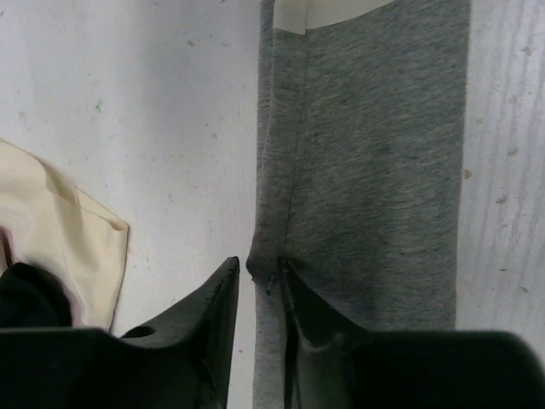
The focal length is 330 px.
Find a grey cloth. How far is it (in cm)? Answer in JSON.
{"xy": [362, 94], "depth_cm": 12.7}
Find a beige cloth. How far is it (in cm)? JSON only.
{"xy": [61, 232], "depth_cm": 20.4}
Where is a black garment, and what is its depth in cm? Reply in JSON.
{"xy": [32, 298], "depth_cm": 22.0}
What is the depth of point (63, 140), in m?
0.20
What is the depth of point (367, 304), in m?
0.14
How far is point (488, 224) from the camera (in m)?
0.12
